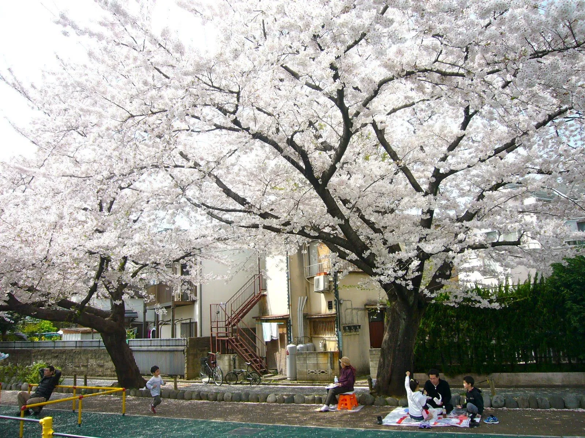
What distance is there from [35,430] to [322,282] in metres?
10.4

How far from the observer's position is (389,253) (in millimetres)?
10461

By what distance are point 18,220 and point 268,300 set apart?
36.0ft

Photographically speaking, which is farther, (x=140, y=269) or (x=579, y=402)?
(x=140, y=269)

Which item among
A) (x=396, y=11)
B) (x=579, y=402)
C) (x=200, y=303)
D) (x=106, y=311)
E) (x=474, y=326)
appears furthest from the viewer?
(x=200, y=303)

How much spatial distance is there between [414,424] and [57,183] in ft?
32.8

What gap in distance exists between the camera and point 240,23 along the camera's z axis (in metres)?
8.14

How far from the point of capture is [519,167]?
975cm

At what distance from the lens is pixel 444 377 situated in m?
13.1

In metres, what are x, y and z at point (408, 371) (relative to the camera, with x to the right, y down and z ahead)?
(2.57, 3.40, 9.88)

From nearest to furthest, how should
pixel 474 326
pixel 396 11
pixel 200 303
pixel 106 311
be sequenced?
pixel 396 11
pixel 474 326
pixel 106 311
pixel 200 303

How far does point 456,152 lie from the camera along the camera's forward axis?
1079cm

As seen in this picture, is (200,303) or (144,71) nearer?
(144,71)

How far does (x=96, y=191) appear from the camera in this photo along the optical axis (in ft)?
35.3

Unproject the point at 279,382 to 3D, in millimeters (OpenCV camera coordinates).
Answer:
(-469, 5766, 15633)

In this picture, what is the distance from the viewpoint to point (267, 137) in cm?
896

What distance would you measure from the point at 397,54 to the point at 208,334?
17139mm

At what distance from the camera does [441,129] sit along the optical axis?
37.4ft

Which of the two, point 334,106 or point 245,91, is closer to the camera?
point 245,91

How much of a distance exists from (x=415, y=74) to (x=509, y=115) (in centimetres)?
210

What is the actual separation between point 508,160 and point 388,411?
6.18m

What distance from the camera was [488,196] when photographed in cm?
1008

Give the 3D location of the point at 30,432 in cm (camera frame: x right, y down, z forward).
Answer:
(-565, 462, 959)
